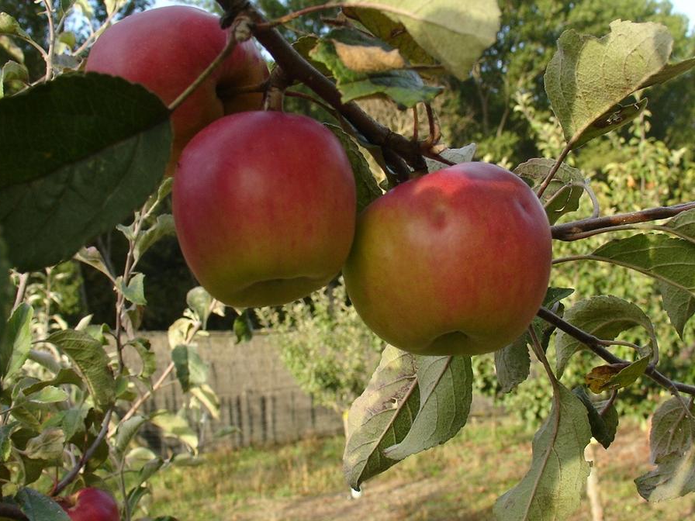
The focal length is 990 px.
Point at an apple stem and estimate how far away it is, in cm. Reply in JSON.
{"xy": [229, 46], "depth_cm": 32.2}
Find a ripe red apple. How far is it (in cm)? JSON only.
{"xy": [451, 260], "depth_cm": 36.8}
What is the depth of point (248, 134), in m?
0.345
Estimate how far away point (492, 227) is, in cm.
37.2
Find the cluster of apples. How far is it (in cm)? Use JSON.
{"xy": [306, 204], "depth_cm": 34.5}
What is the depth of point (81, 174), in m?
0.310
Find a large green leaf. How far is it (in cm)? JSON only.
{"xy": [67, 161], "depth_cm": 30.9}
